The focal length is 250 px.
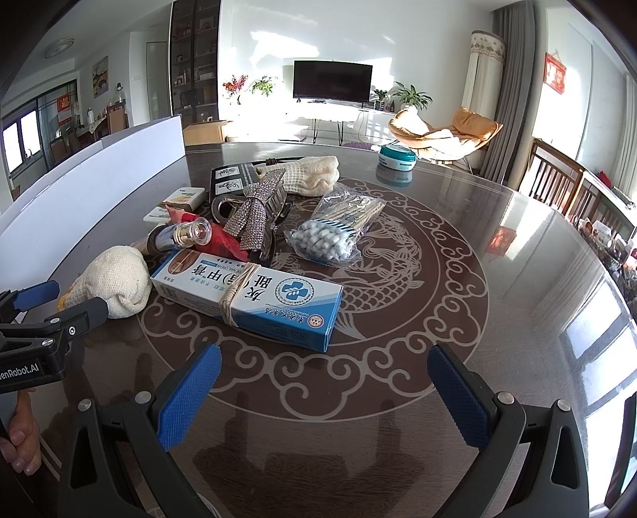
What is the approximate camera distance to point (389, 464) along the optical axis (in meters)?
0.10

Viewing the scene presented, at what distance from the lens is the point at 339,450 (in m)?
0.11

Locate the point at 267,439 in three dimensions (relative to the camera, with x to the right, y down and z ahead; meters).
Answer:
(-0.030, 0.091, 0.111)

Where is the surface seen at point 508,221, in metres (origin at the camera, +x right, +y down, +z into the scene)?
(0.319, -0.090, 0.327)

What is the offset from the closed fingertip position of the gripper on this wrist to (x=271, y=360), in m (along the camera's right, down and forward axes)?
(-0.034, 0.019, 0.018)

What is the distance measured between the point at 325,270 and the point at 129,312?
0.17 m

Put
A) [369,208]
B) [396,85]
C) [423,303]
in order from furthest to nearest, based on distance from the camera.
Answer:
1. [396,85]
2. [369,208]
3. [423,303]

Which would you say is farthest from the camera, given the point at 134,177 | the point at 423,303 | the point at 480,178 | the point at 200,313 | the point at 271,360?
the point at 480,178

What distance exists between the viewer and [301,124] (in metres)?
2.33

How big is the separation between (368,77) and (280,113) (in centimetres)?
105.1

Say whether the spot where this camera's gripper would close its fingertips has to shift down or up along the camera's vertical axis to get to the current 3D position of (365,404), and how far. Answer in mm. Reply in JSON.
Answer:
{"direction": "down", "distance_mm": 41}

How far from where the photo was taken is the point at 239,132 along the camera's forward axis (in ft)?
7.98

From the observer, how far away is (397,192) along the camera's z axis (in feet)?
1.11

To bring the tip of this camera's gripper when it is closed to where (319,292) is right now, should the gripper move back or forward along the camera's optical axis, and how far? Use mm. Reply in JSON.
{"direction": "forward", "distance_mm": 28}

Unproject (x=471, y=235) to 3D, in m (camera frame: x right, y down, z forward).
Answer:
(0.192, -0.050, 0.275)

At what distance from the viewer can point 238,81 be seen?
214.5cm

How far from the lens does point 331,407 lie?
128 millimetres

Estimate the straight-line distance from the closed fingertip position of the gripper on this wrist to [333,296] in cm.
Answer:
3.5

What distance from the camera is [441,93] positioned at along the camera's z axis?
6.301ft

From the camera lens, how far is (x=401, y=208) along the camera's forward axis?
30.3cm

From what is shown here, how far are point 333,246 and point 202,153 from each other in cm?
44.9

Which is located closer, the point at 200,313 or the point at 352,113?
the point at 200,313

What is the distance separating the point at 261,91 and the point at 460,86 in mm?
2272

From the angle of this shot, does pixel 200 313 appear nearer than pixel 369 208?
Yes

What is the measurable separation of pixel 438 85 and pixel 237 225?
9.688ft

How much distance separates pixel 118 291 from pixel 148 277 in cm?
3.3

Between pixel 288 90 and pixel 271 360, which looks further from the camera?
pixel 288 90
